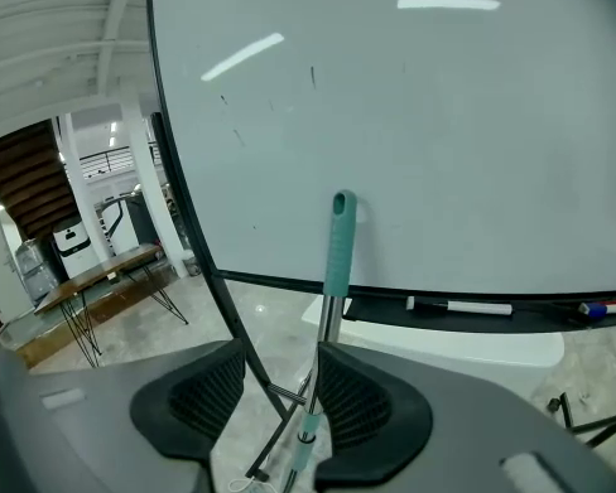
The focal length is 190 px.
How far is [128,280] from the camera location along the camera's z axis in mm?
1792

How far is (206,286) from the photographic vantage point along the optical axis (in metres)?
1.983

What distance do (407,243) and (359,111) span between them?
126mm

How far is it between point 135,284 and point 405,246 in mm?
2776

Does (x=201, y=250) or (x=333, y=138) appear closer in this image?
(x=333, y=138)

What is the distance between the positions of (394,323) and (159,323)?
81.70 inches

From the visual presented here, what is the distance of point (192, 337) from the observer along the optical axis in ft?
4.141

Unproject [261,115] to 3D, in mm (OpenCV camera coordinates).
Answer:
(-46, -142, 177)

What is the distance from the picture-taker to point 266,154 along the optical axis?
0.643ft

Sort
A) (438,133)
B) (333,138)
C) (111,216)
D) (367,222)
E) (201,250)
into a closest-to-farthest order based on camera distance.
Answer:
(438,133)
(333,138)
(367,222)
(201,250)
(111,216)

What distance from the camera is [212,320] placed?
1434 millimetres

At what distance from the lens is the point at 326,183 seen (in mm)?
184

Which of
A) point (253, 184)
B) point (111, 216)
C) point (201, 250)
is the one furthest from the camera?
point (111, 216)

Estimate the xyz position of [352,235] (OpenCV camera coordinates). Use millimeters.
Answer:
(41, -10, 174)

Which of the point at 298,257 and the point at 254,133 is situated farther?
the point at 298,257

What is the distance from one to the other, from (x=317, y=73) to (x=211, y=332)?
5.346ft

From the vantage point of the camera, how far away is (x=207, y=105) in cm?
19.4

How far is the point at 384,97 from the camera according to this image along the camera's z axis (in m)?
0.131

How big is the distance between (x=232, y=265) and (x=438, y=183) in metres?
0.301

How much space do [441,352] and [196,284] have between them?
7.885ft

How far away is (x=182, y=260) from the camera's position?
2.250 metres

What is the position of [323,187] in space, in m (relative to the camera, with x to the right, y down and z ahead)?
(0.016, -0.059, 0.186)
